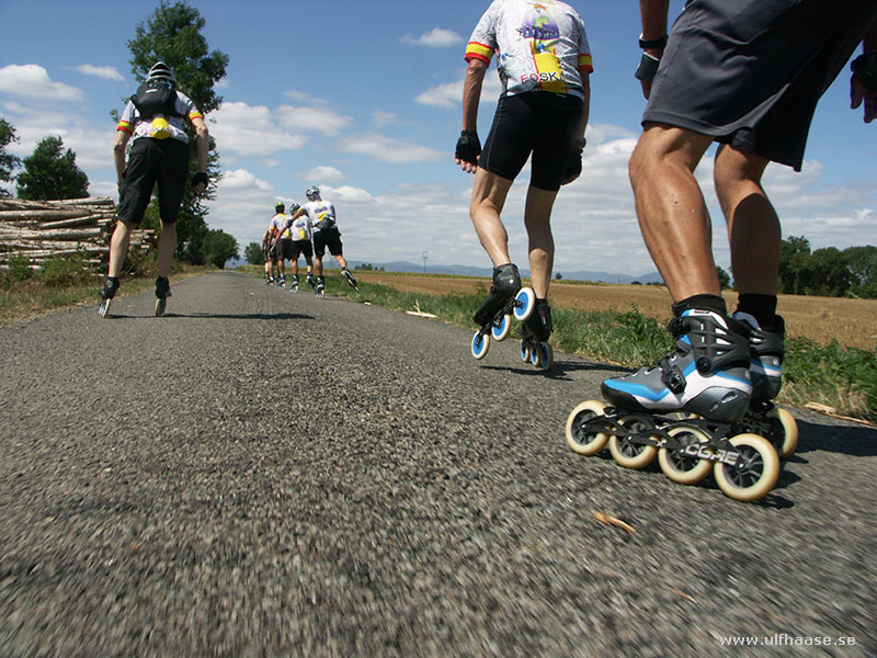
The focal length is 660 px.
The distance between the lens and the black cycling shorts @ x=533, y=136 is 248 cm.
The estimated depth of the inline skate @ x=684, y=412 from the camera is 137 cm.
Along the camera's viewing axis, the spot at pixel x=571, y=30 is 250 cm out.
The 3D distance between the black cycling shorts @ x=533, y=136 and the inline skate @ x=684, y=412 comes to 143 cm.
The spot at pixel x=659, y=213 sits 153 cm from the camera.
